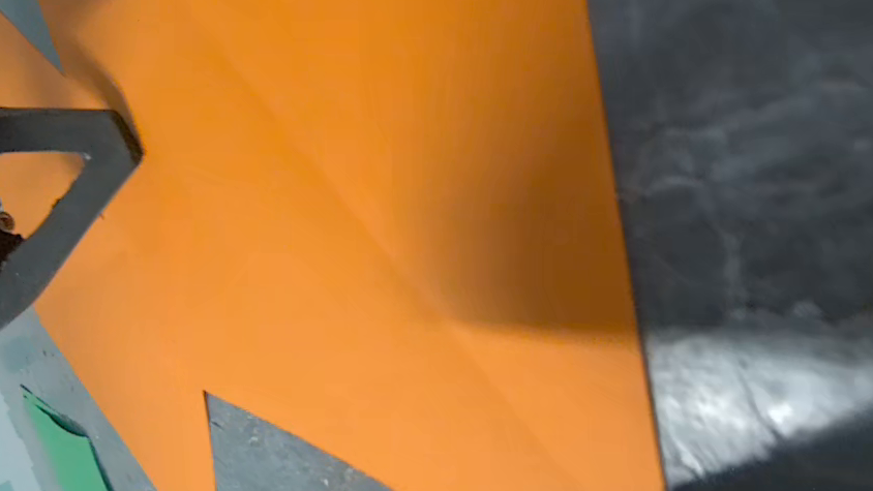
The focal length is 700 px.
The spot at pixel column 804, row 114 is 0 mm above the tabletop.
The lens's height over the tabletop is 67 mm.
